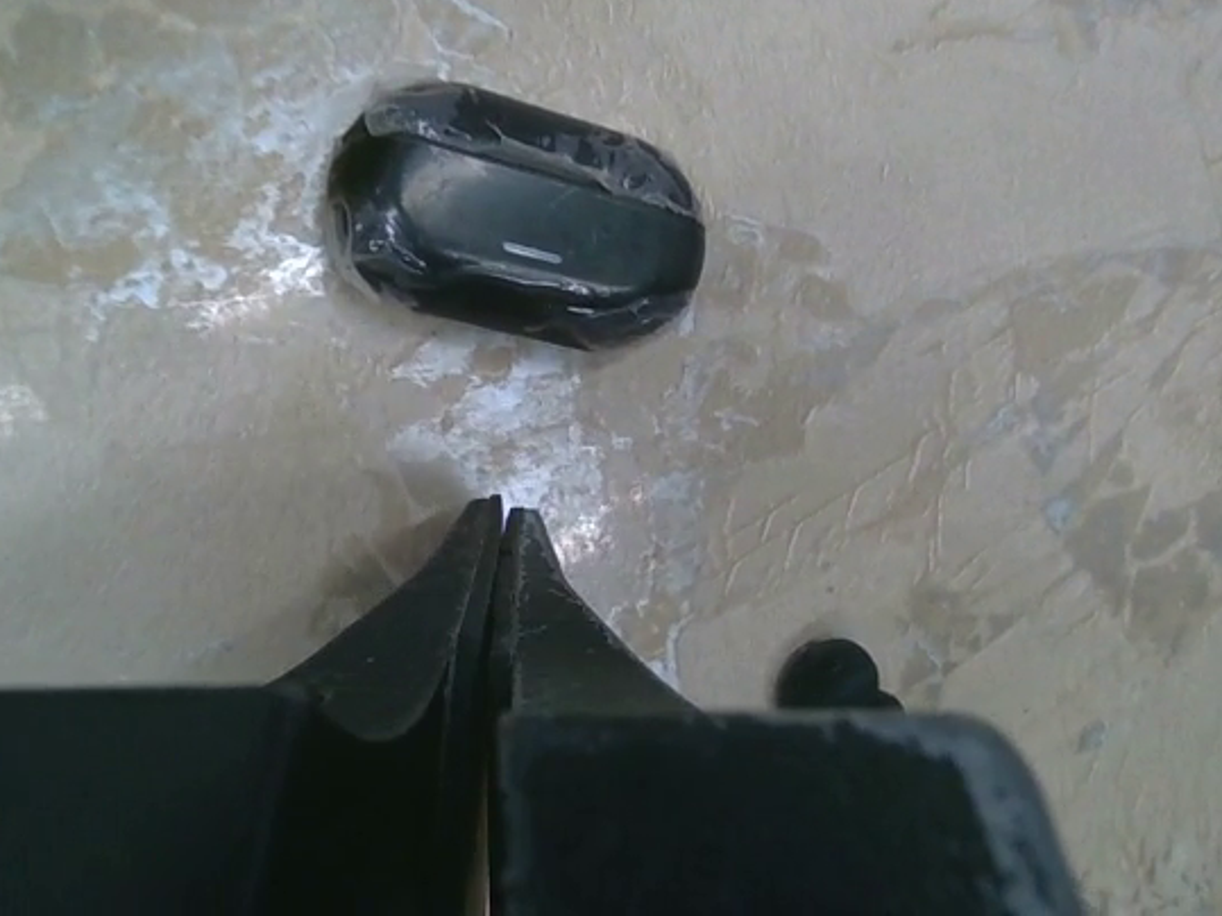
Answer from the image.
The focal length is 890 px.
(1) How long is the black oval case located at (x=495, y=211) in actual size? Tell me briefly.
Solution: Probably 6.5 centimeters.
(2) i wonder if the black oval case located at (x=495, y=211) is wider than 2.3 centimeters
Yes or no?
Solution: Yes
